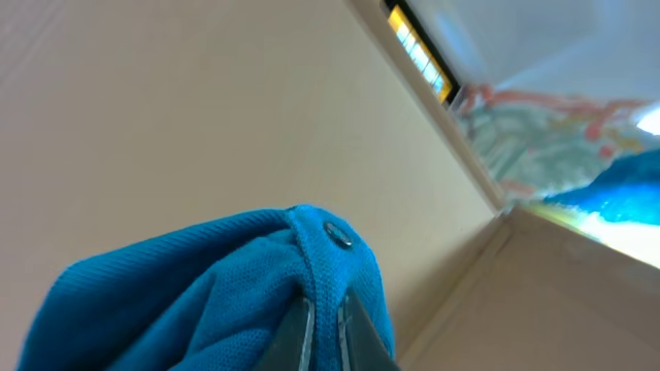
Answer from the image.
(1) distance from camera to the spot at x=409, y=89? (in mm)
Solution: Approx. 520 mm
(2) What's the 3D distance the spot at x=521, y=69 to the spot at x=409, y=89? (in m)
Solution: Approx. 2.463 m
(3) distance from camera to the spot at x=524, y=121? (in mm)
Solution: Approx. 2477 mm
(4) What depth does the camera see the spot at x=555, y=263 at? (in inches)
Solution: Approx. 27.4 in
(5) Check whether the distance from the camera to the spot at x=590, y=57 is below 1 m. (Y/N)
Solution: N
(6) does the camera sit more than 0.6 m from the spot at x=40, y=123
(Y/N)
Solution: N
